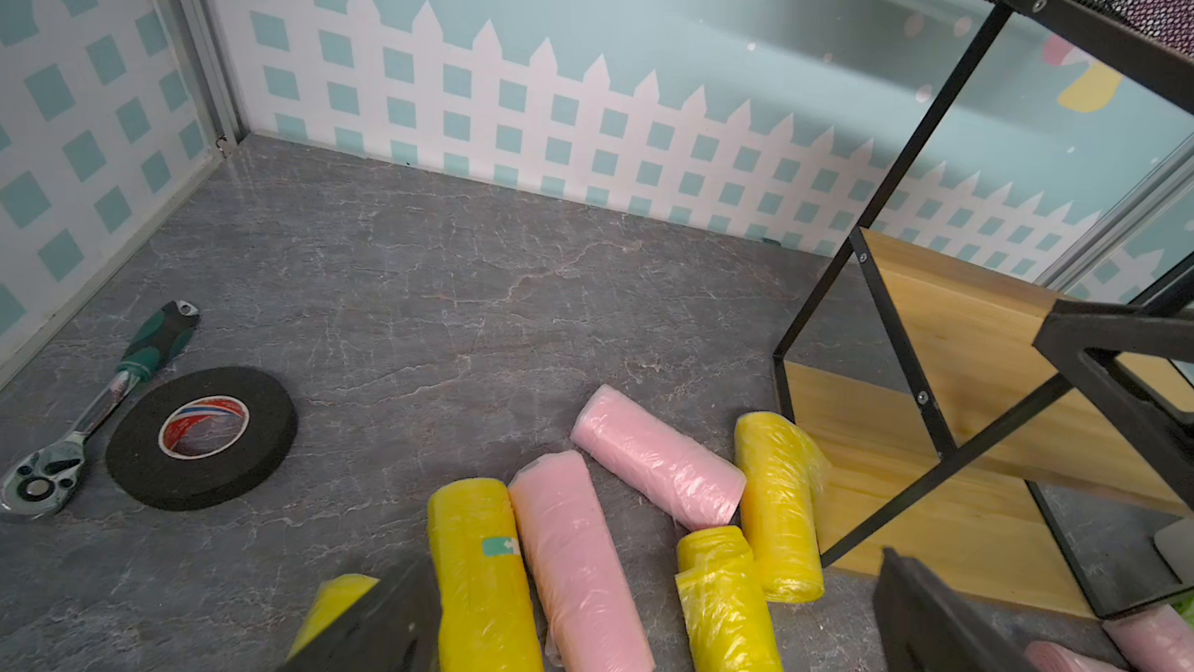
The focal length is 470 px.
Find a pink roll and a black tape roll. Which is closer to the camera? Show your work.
Pink roll: at (669, 468), depth ≈ 35.2 cm
Black tape roll: at (173, 474), depth ≈ 28.0 cm
Comparison: 28.0 < 35.2
Closer to the camera: black tape roll
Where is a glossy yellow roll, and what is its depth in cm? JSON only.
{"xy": [782, 462], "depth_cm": 37.1}
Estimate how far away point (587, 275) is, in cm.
52.7
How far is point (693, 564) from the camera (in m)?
0.317
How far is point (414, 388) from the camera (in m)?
0.381
